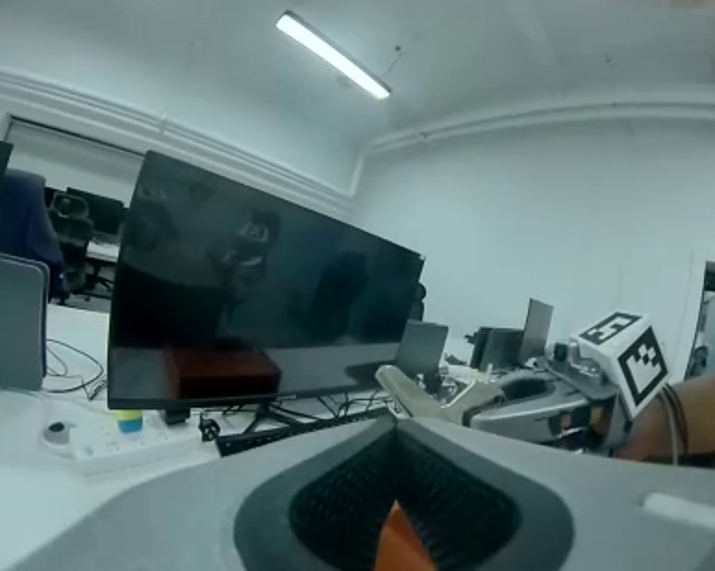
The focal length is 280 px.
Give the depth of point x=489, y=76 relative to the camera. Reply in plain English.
The depth is 2.33 m.

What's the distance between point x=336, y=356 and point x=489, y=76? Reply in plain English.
approx 3.24 m

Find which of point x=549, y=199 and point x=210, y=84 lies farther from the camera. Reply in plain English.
Farther: point x=210, y=84

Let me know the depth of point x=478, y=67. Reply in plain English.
Around 2.27 m.

